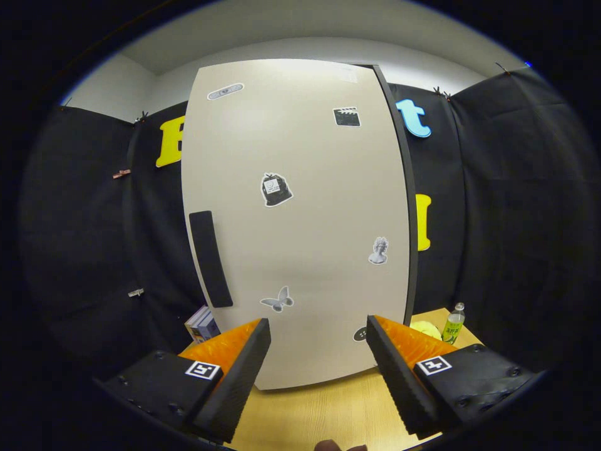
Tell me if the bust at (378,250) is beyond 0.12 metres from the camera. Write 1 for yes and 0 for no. 1
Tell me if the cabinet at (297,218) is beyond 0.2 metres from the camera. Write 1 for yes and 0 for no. 1
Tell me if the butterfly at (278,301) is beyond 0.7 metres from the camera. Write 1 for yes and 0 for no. 0
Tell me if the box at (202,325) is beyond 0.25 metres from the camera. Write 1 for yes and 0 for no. 1
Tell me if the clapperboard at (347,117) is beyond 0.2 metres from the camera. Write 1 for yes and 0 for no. 1
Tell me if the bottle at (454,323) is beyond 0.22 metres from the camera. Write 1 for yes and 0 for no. 1
